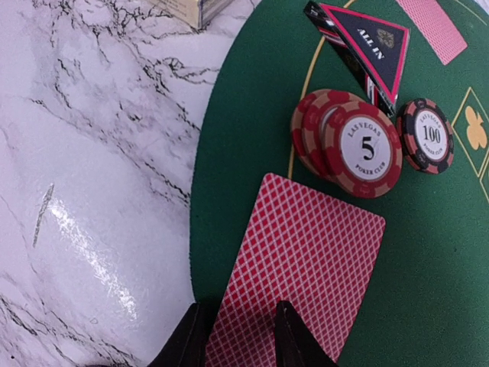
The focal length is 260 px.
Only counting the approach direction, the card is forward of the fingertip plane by 0.6 inches.
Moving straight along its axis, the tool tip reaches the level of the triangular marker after 2.5 inches.
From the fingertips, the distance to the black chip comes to 4.7 inches.
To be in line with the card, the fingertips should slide 1.0 inches to the right.
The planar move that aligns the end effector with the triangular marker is 2.4 inches to the right and 3.9 inches up.
